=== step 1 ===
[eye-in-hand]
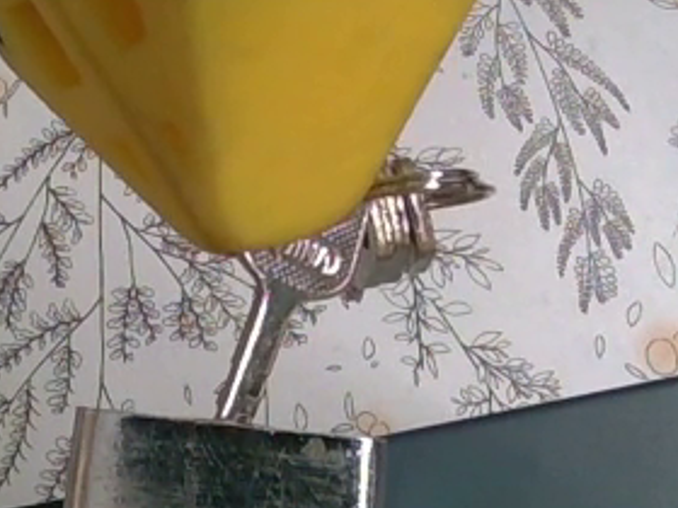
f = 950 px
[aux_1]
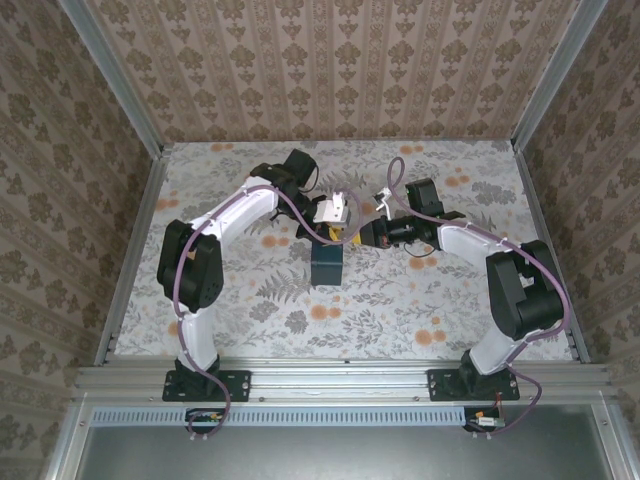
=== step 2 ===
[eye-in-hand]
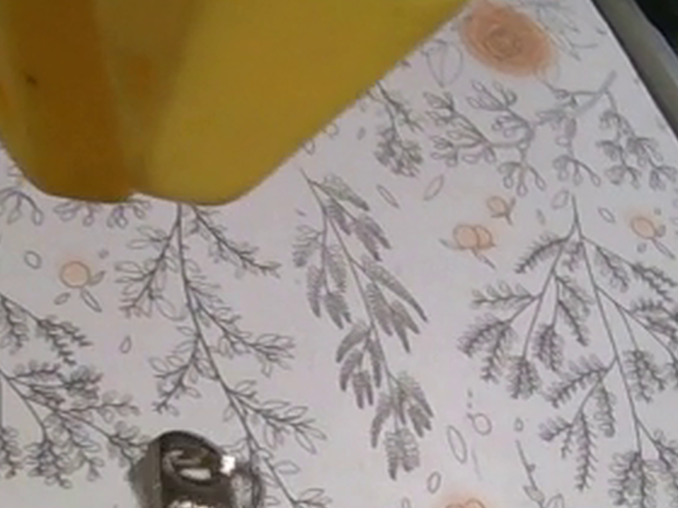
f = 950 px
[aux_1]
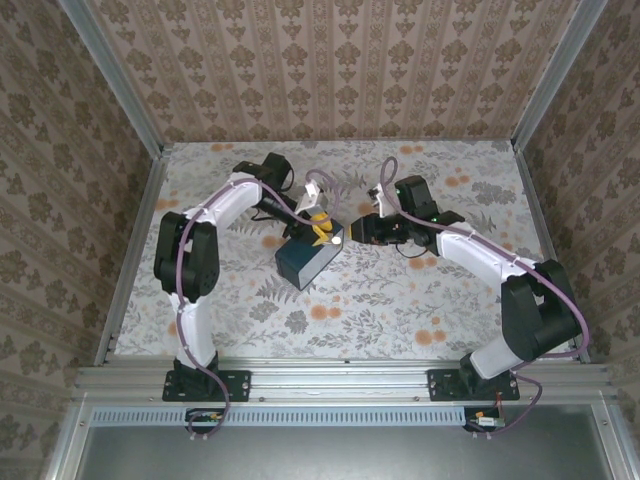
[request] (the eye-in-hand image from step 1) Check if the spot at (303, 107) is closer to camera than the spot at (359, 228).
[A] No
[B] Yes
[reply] [B] Yes
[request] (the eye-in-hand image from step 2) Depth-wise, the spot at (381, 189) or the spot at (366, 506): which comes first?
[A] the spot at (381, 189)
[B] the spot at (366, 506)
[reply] [B] the spot at (366, 506)
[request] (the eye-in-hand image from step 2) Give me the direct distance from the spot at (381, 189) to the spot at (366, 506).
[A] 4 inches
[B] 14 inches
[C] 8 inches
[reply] [A] 4 inches
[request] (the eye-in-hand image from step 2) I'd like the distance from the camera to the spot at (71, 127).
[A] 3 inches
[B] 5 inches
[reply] [B] 5 inches
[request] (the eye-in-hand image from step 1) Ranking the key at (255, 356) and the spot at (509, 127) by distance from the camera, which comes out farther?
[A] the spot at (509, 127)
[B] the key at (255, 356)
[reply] [A] the spot at (509, 127)
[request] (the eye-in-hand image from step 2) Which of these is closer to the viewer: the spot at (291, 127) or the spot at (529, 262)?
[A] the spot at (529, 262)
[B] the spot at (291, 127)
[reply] [B] the spot at (291, 127)
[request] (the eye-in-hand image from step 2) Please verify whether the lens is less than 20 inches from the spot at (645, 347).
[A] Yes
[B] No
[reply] [A] Yes
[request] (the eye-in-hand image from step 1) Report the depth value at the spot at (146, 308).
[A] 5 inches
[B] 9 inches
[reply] [B] 9 inches
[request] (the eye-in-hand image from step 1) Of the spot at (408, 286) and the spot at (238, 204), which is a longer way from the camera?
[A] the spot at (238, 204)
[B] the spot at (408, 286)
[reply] [B] the spot at (408, 286)
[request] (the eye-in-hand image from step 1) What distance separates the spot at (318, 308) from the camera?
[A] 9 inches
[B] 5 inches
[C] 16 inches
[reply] [A] 9 inches
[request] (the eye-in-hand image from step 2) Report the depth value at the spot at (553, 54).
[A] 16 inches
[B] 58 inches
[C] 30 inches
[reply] [A] 16 inches
